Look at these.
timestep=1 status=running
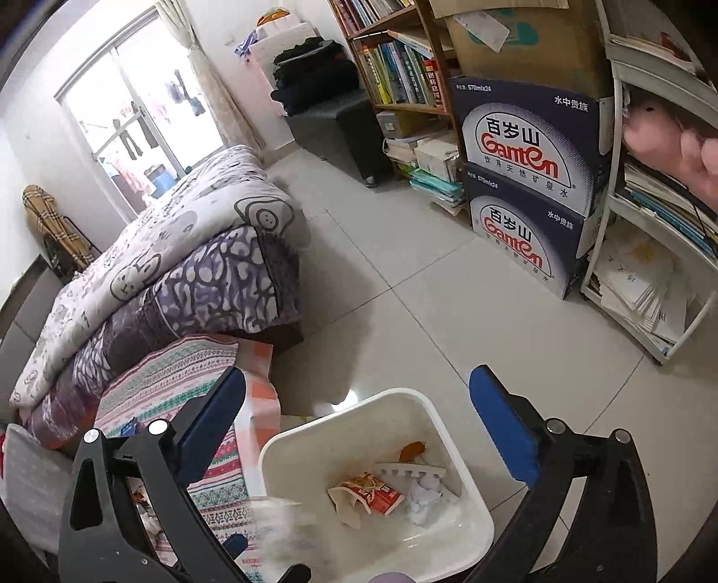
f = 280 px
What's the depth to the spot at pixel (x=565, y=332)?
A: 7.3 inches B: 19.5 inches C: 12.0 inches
B: 19.5 inches
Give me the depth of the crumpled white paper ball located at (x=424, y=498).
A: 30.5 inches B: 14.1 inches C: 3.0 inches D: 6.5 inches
B: 14.1 inches
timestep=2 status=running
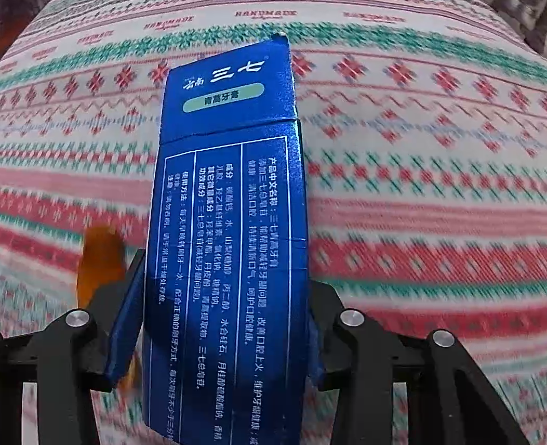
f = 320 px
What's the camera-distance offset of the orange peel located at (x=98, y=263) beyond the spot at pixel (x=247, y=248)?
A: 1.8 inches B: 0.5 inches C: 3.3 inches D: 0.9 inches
A: 1.8 inches
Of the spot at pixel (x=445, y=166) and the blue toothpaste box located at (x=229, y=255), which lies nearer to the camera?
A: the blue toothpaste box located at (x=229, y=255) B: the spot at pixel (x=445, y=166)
A: the blue toothpaste box located at (x=229, y=255)
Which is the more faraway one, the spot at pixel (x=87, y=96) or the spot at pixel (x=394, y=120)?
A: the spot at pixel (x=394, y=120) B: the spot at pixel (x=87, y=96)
B: the spot at pixel (x=87, y=96)
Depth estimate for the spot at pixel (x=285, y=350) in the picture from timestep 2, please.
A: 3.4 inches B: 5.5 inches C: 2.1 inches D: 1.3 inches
A: 3.4 inches
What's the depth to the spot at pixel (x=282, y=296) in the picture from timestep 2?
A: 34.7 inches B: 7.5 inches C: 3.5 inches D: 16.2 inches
C: 3.5 inches
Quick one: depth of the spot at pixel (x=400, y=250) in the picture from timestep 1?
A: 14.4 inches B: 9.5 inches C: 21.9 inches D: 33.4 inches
D: 33.4 inches
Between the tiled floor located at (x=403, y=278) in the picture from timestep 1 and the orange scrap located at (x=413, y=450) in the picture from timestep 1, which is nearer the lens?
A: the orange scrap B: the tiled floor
A: the orange scrap
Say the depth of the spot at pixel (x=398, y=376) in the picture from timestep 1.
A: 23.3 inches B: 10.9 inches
A: 23.3 inches
